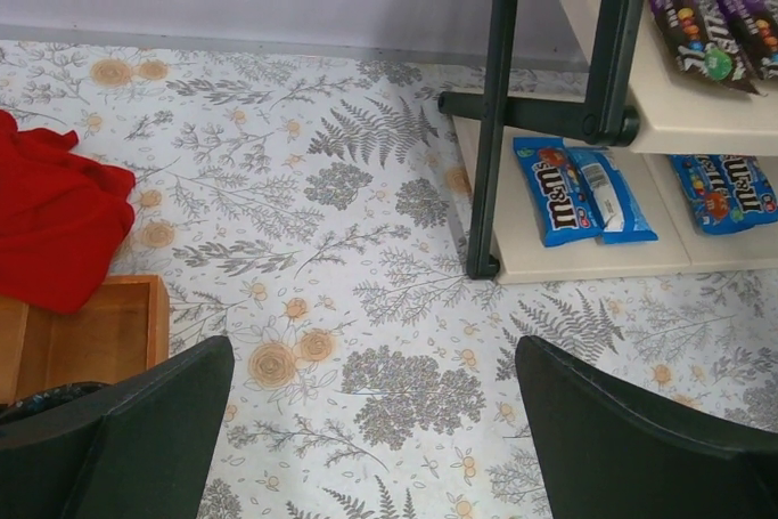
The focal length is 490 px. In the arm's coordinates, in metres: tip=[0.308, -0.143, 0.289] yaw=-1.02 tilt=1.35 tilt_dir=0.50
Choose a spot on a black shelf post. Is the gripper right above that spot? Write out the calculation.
Black shelf post: at (597, 120)
Going straight down, the gripper lands at: (303, 454)
Error right in the image ≈ 0.151 m
Error up in the image ≈ 0.174 m
Image right, in the arm's axes = (cos(yaw), sin(yaw)) = (cos(-1.02), sin(-1.02)) = (0.523, -0.852)
Image up, in the arm's axes = (-sin(yaw), cos(yaw)) = (0.852, 0.523)
Move = error right × image right + error up × image up = 0.151 × (0.523, -0.852) + 0.174 × (0.852, 0.523) = (0.227, -0.038) m
Target = tip + move = (0.308, -0.143) + (0.227, -0.038) = (0.535, -0.181) m
Distance to move = √(0.227² + (-0.038)²) = 0.230 m
Lined up (within 0.02 m)? 0.230 ≥ 0.02, so no
